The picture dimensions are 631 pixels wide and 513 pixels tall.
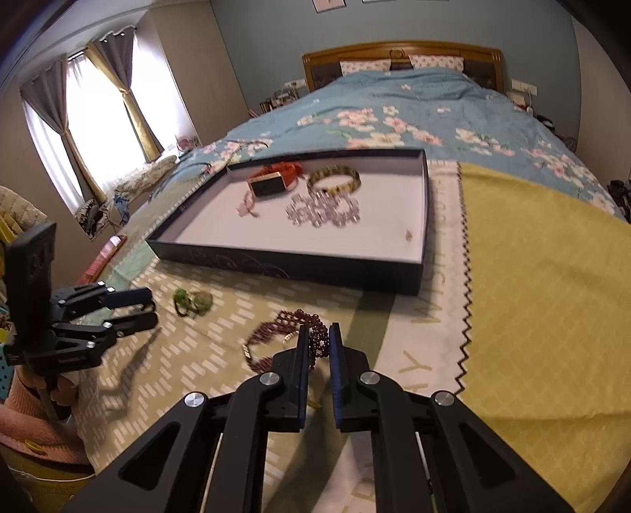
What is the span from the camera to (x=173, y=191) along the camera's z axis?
443 mm

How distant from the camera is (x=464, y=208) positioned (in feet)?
0.641

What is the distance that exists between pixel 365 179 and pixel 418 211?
8.5 cm

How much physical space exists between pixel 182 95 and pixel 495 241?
2712 mm

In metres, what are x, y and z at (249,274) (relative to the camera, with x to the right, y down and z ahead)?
(-0.058, 0.001, 0.203)

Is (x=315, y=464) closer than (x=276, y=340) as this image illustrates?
Yes

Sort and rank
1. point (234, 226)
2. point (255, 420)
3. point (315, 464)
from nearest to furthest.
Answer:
point (255, 420) < point (315, 464) < point (234, 226)

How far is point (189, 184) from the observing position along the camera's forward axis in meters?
0.435

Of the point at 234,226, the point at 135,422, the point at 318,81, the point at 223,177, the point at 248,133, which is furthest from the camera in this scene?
the point at 318,81

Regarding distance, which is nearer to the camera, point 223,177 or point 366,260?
point 366,260

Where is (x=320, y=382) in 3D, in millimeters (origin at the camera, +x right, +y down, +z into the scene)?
(2, 62, 128)

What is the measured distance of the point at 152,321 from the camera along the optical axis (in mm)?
176

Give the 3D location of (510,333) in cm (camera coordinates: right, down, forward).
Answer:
(12.1, 3.7, 11.2)

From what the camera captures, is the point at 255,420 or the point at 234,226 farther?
the point at 234,226

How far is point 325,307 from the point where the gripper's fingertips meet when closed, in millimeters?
36

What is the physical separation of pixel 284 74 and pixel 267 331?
2775mm

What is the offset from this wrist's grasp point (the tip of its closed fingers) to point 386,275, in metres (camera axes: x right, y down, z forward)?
(0.041, -0.035, 0.015)

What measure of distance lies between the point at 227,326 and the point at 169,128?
9.349 ft

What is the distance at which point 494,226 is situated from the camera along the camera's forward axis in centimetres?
17.1

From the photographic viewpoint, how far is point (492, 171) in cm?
21.4

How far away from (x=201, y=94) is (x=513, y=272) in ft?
9.363

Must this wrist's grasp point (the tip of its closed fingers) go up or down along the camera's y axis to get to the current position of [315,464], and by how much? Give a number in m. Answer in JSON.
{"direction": "down", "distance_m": 0.062}

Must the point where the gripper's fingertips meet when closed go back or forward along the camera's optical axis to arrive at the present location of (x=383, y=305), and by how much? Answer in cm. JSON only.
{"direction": "forward", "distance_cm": 2.3}

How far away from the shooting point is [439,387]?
10.8cm

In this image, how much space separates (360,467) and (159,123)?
2933 millimetres

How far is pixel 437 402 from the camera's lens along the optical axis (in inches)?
2.38

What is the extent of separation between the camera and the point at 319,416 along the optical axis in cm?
11.5
